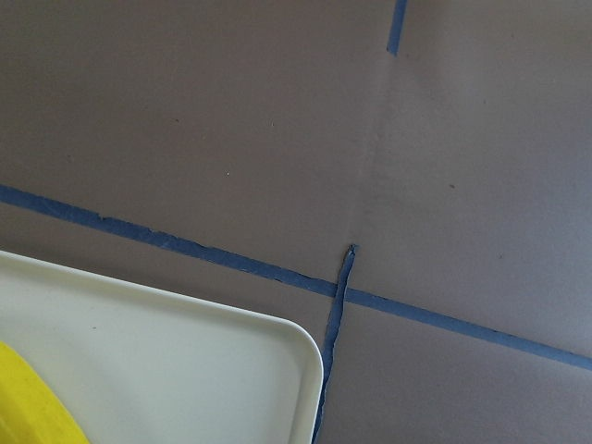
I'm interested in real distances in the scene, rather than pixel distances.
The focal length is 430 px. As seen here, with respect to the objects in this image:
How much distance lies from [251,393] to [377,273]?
12.3 cm

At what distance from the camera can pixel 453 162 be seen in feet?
1.188

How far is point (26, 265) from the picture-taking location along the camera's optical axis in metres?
0.243

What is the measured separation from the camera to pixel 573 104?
0.423 metres

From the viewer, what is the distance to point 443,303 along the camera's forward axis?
0.334 m

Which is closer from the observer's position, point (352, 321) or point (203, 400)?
point (203, 400)

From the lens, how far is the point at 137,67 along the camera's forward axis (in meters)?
0.292

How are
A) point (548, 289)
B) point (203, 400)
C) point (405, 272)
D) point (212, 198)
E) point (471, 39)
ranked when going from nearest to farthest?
point (203, 400) → point (212, 198) → point (405, 272) → point (548, 289) → point (471, 39)

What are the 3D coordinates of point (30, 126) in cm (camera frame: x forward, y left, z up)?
(26.4, 16.4, 6.0)

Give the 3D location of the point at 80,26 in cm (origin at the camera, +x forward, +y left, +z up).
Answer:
(28.5, 14.4, 13.2)

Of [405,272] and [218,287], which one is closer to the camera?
[218,287]

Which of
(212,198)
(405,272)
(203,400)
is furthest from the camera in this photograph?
(405,272)

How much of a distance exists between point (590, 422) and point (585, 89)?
0.315 meters

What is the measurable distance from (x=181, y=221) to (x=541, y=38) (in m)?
0.395

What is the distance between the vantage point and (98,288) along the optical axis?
25.5cm

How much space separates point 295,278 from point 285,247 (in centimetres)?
2.3

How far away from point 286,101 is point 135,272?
0.163m

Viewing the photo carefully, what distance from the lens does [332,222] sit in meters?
0.316

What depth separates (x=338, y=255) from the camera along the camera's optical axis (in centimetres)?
31.3

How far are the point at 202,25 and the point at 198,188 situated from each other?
12.2 centimetres

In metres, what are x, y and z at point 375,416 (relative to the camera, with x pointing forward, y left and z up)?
(0.299, -0.055, -0.134)

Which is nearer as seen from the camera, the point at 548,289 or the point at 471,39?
the point at 548,289

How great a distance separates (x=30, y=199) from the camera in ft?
0.841
